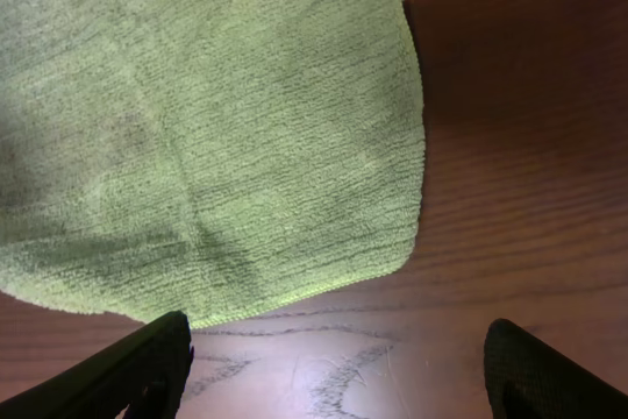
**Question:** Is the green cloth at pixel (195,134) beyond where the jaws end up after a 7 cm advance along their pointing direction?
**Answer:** Yes

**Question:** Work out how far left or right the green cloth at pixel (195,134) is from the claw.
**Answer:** Left: 7.9 cm

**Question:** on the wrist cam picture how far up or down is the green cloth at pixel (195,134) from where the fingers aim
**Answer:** Up: 2.1 cm

